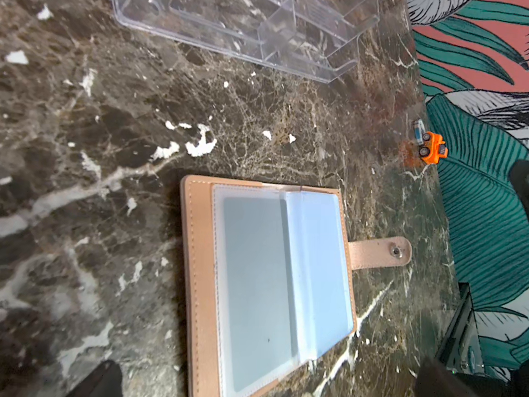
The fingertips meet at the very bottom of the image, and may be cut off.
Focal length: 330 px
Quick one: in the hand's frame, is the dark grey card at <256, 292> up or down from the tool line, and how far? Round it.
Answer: Move the gripper 3 centimetres down.
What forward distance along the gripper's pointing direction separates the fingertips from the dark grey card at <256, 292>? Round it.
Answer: About 7 centimetres, forward only.
